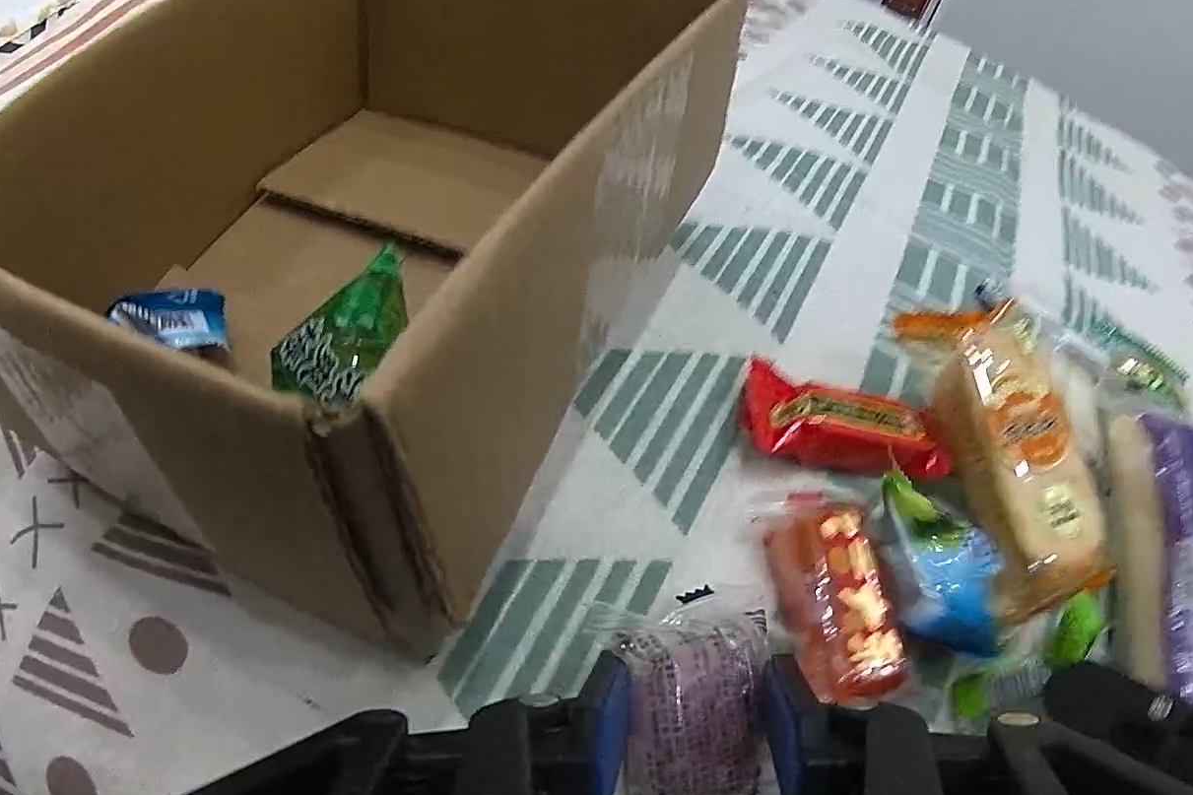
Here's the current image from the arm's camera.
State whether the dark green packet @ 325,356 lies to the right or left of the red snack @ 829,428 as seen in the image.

left

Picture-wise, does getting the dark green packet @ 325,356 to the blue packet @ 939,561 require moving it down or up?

down

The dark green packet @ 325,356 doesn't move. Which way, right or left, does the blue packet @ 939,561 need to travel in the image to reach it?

left

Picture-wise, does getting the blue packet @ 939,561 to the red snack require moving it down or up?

up

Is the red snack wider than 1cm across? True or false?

true

